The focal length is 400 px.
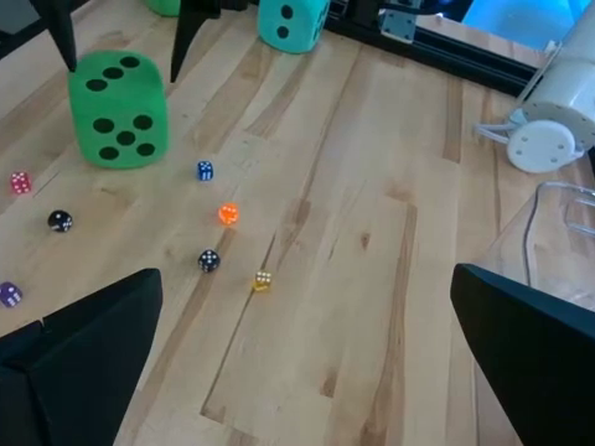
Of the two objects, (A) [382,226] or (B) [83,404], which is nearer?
(B) [83,404]

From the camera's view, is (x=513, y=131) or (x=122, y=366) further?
(x=513, y=131)

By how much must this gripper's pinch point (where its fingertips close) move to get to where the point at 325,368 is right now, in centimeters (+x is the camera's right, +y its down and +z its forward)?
(1.6, 9.5, 20.5)

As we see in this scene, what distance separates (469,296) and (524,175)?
47.7 cm

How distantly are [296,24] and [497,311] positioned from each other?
52.1 centimetres

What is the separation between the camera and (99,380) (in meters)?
0.07

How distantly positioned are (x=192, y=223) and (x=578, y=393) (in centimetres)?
32.6

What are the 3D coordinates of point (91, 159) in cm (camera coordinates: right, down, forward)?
(-18.8, -5.8, 35.7)

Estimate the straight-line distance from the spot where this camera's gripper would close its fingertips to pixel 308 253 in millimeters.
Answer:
264

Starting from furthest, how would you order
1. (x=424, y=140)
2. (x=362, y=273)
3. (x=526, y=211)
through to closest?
(x=424, y=140) > (x=526, y=211) > (x=362, y=273)

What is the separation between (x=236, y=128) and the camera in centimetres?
45.0

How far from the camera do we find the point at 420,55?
617 millimetres

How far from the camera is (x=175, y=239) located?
35.0 cm

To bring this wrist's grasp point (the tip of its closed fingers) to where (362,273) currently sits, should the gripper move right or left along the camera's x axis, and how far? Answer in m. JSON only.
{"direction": "right", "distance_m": 0.054}

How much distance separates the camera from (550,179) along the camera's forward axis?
0.52m

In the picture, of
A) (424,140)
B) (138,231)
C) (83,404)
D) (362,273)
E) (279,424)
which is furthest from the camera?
(424,140)

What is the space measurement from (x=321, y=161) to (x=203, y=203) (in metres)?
0.14

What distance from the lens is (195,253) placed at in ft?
1.14

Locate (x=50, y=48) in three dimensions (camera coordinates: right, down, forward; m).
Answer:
(-0.294, -0.207, 0.461)

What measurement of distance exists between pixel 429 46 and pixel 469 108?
0.414 ft

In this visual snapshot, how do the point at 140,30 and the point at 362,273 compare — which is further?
the point at 140,30

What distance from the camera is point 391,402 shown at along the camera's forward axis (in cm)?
31.1

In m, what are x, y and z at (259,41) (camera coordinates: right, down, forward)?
(-0.054, -0.257, 0.566)

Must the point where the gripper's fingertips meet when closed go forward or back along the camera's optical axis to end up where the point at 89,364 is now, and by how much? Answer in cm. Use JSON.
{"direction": "back", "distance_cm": 3.8}

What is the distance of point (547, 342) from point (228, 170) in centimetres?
36.0

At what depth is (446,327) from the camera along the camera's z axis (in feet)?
1.18

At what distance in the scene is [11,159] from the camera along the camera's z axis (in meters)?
0.36
